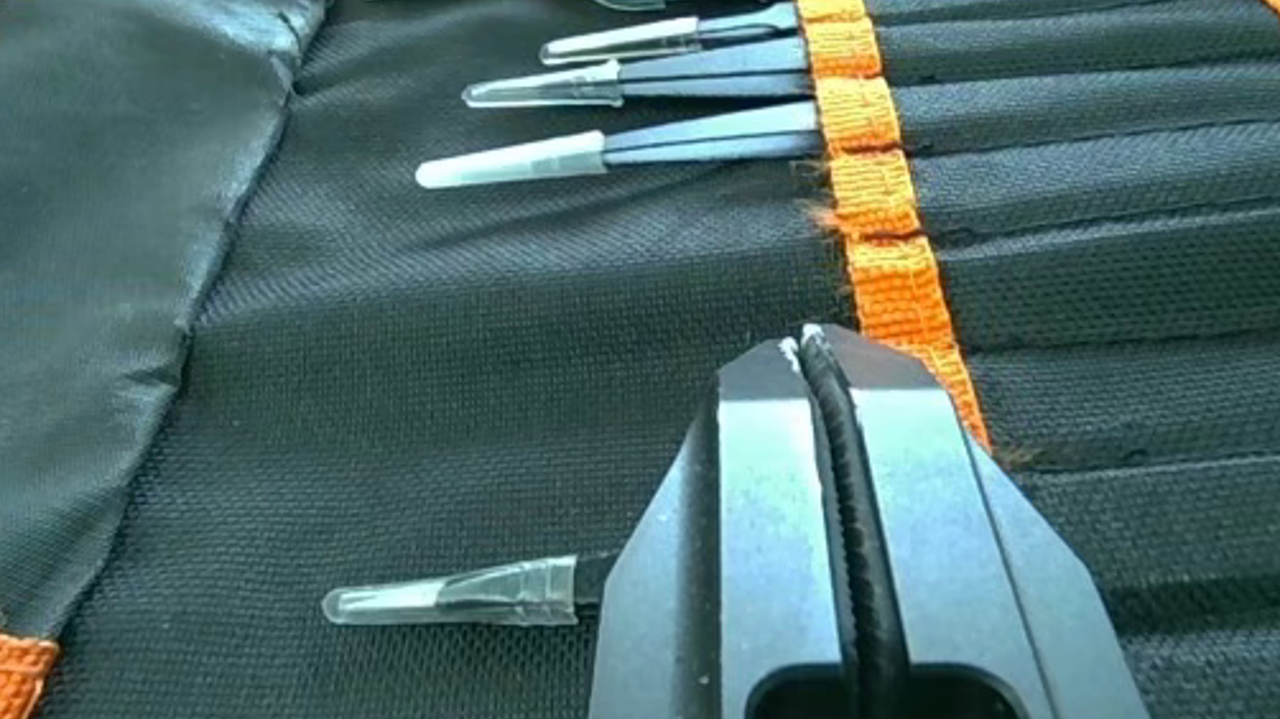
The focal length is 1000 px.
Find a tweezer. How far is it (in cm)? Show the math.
Position in the image: (784, 131)
Opposite edges: (419, 182), (816, 127)
Apparent size = sqrt((816 - 419)**2 + (182 - 127)**2) = 401 px
Actual size ~ 5.8 cm
Distance = focal length * actual size / apparent size = 1000 * 5.8 / 401 = 14.5 cm
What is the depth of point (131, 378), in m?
0.123
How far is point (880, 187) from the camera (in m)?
0.128
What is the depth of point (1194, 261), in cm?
11.6
